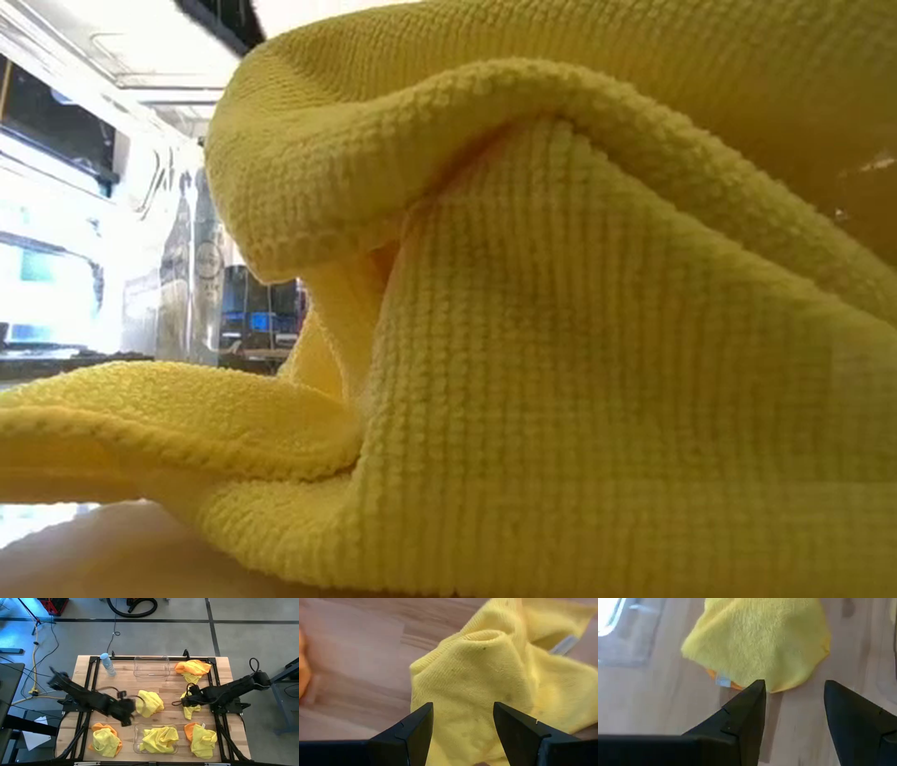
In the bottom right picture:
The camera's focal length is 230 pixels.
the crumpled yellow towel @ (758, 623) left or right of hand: left
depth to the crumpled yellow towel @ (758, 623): 10.1 inches
